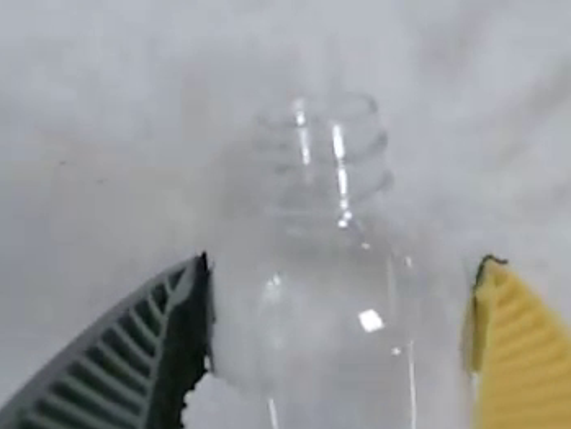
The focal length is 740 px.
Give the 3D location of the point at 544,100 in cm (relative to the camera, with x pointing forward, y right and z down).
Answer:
(11.7, 4.1, -1.8)

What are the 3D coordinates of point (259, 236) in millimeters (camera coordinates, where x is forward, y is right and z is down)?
(129, -5, 4)

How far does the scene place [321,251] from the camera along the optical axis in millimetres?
130

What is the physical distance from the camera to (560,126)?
0.391ft

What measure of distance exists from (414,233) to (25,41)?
0.234 feet

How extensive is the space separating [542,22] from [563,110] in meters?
0.01

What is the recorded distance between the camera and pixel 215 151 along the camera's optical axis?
123mm

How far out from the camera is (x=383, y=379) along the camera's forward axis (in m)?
0.13

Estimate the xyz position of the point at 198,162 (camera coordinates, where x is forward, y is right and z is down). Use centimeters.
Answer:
(12.4, -1.5, -0.9)

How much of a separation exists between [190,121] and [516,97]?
0.173 feet

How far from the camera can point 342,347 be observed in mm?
129

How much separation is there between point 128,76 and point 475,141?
0.06m

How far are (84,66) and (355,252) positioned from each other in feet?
0.18

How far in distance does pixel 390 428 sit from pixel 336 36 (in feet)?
0.23

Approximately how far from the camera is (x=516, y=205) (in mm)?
125

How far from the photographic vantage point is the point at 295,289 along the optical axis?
0.13 meters

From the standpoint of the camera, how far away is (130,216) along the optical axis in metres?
0.13

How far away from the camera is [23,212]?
5.05 inches
